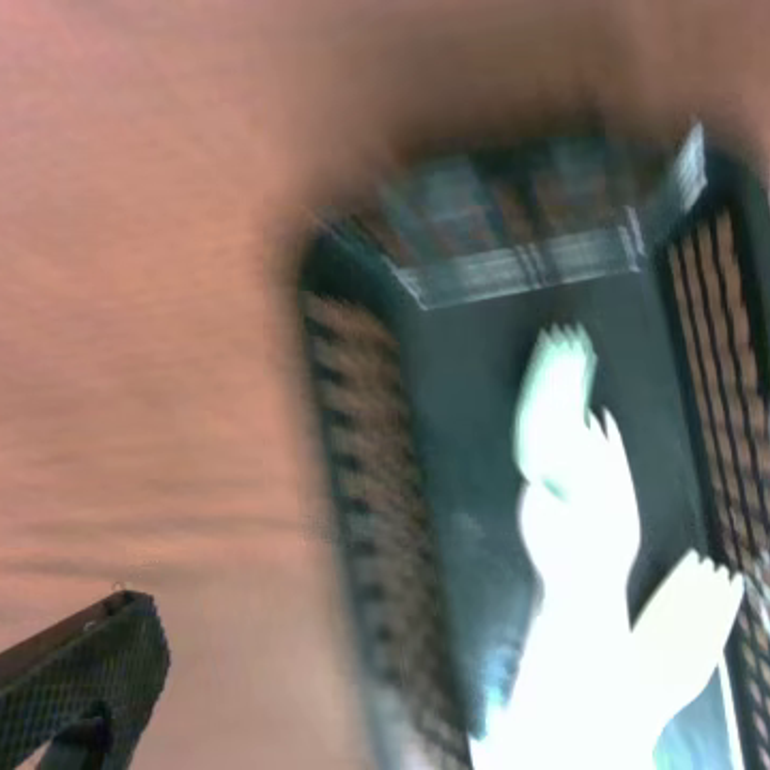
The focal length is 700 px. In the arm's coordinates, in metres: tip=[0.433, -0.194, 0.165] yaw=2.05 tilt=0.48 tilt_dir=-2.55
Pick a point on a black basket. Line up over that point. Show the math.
Black basket: pixel (604, 234)
Spot straight below the gripper: (495, 486)
Offset right in the image ≈ 0.038 m
Offset up in the image ≈ 0.093 m
Image right, in the arm's axes = (cos(yaw), sin(yaw)) = (cos(2.05), sin(2.05)) = (-0.461, 0.887)
Image up, in the arm's axes = (-sin(yaw), cos(yaw)) = (-0.887, -0.461)
Move = offset right × image right + offset up × image up = 0.038 × (-0.461, 0.887) + 0.093 × (-0.887, -0.461) = (-0.100, -0.009) m
Target = tip + move = (0.433, -0.194) + (-0.100, -0.009) = (0.333, -0.203) m
Distance to move = √((-0.100)² + (-0.009)²) = 0.100 m
Lined up before the move (within 0.02 m)? 0.100 ≥ 0.02, so no
